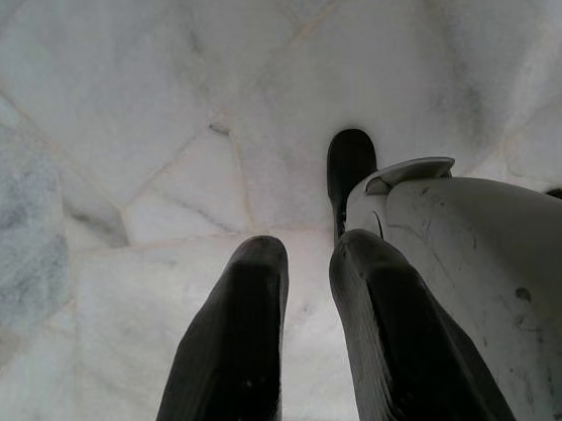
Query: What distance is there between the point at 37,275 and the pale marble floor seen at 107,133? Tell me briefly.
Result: Estimated: 27.2 cm.
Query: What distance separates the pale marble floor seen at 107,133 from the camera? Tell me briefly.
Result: Estimated at 64.6 cm.
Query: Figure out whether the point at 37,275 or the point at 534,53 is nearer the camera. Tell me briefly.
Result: The point at 534,53 is closest.
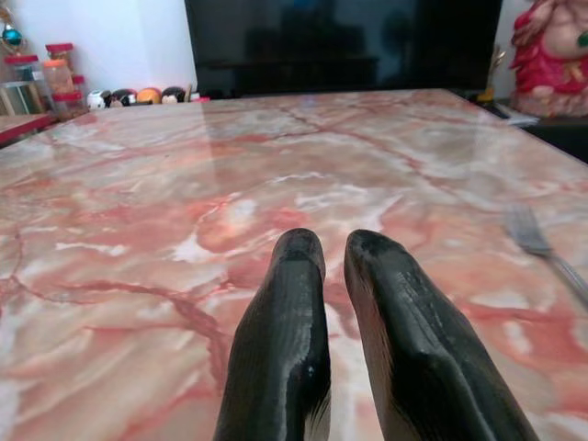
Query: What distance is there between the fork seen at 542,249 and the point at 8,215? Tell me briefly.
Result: Estimated: 52.3 cm.
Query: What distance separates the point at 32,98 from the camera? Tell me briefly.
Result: Estimated at 132.7 cm.
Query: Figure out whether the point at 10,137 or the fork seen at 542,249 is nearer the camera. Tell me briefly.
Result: The fork seen at 542,249 is closest.
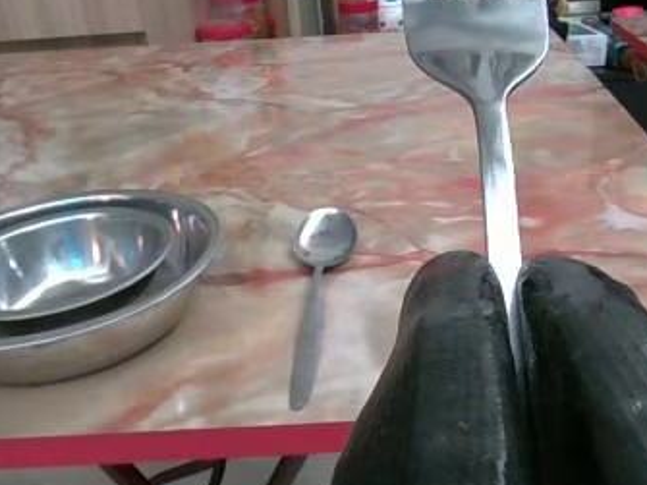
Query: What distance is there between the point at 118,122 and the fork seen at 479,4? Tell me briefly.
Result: Estimated: 75.4 cm.
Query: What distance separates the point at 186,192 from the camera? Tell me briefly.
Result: Estimated at 63.5 cm.
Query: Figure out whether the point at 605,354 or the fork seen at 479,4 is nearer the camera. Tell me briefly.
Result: The point at 605,354 is closest.
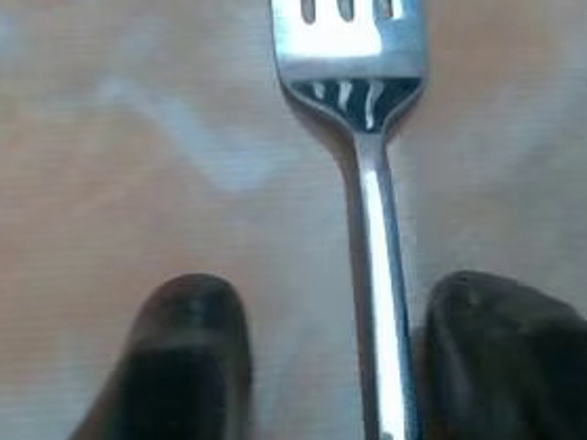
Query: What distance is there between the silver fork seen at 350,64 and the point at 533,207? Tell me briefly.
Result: Estimated: 3.4 cm.
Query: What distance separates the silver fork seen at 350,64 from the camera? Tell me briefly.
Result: Estimated at 12.7 cm.
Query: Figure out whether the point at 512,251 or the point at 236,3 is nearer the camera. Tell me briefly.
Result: The point at 512,251 is closest.
